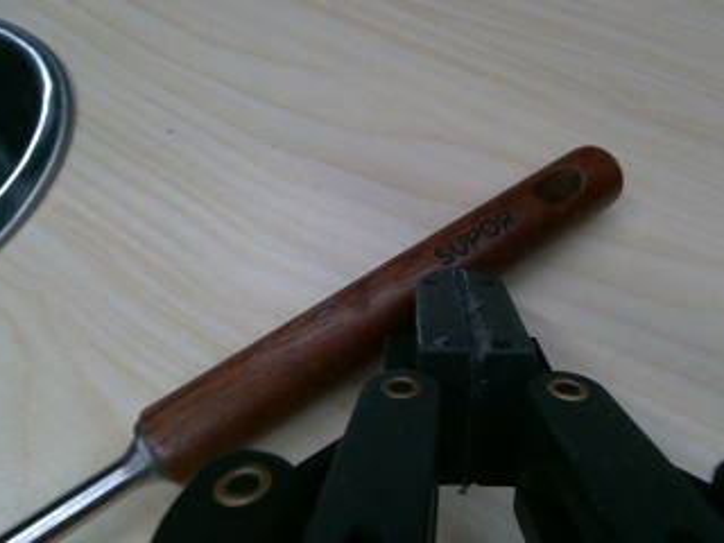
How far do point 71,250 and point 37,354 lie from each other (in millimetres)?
30

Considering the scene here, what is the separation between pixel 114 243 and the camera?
5.56 inches

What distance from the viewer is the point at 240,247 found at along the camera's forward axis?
5.39 inches

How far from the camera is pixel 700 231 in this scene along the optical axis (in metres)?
0.127

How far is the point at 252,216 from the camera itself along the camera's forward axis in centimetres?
14.2

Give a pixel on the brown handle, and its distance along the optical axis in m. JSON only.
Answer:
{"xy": [381, 306], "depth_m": 0.093}

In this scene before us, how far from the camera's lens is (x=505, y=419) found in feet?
0.236

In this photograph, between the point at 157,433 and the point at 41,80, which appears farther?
the point at 41,80

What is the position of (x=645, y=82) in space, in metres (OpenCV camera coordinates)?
(0.096, -0.064, 0.157)

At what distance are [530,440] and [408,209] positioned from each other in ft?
0.275

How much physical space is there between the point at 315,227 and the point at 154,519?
0.254ft

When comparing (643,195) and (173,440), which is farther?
(643,195)

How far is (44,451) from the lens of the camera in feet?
0.375

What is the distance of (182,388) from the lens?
9.0cm

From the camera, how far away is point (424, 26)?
18.0cm

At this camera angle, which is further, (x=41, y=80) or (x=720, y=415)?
(x=41, y=80)

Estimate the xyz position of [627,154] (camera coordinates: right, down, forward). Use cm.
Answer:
(8.1, -3.5, 14.2)

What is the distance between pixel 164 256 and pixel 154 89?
6.9 cm
